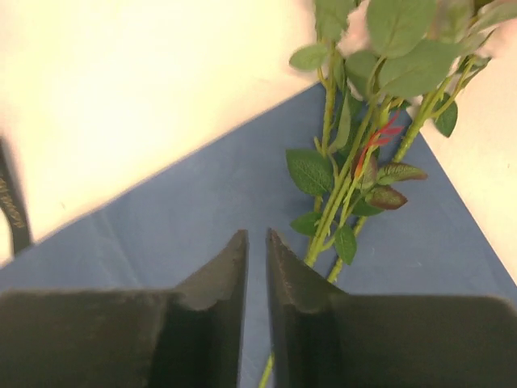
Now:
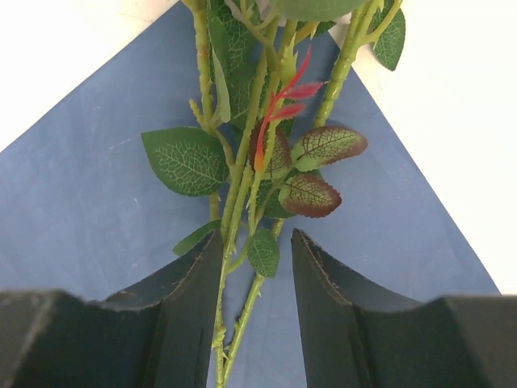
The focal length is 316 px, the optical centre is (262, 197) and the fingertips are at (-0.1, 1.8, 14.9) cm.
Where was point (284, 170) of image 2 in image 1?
[370, 184]
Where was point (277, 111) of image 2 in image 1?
[375, 141]
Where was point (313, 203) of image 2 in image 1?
[388, 202]
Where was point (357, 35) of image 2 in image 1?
[425, 112]
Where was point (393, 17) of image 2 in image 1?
[449, 105]
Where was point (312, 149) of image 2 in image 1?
[390, 173]
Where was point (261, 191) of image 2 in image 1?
[354, 193]
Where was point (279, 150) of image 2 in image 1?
[370, 169]
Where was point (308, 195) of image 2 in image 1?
[385, 197]
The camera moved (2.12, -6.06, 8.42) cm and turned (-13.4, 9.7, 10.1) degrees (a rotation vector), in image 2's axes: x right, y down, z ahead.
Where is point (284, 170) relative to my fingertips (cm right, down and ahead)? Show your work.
Same point in image 1: (370, 184)
Lens distortion: small
With the camera's turn undone = (370, 184) rotated by (13.4, -9.7, -10.1) degrees = (306, 96)
Disparity in y = 96 − 170 = -74 px
Pixels from centre = 96 − 197 = -101 px
Depth = (focal length × move down − pixels from centre × move ahead) / disparity = (316 × (-6.06) − (-101) × 8.42) / (-74) = (-1914.96 − (-850.42)) / (-74) = -1064.54 / (-74) = 14.4 cm
Right of the camera = (x − centre x) × depth / focal length = (284 − 262) × 14.4 / 316 = 1.0 cm
Down from the camera = (y − centre y) × depth / focal length = (170 − 197) × 14.4 / 316 = -1.2 cm
From the fingertips = (right, down, depth) − fingertips = (1.0, -1.2, 14.4) − (-0.1, 1.8, 14.9) = (1.1, -3.0, -0.5) cm
Would the fingertips close on that exact spot? no
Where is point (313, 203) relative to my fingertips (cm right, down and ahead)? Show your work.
Same point in image 1: (388, 202)
Lens distortion: small
With the camera's turn undone = (388, 202) rotated by (13.4, -9.7, -10.1) degrees = (325, 111)
Disparity in y = 111 − 203 = -92 px
Pixels from centre = 111 − 197 = -86 px
Depth = (focal length × move down − pixels from centre × move ahead) / disparity = (316 × (-6.06) − (-86) × 8.42) / (-92) = (-1914.96 − (-724.12)) / (-92) = -1190.84 / (-92) = 12.9 cm
Right of the camera = (x − centre x) × depth / focal length = (313 − 262) × 12.9 / 316 = 2.1 cm
Down from the camera = (y − centre y) × depth / focal length = (203 − 197) × 12.9 / 316 = 0.2 cm
From the fingertips = (right, down, depth) − fingertips = (2.1, 0.2, 12.9) − (-0.1, 1.8, 14.9) = (2.2, -1.6, -2.0) cm
Would the fingertips close on that exact spot? no
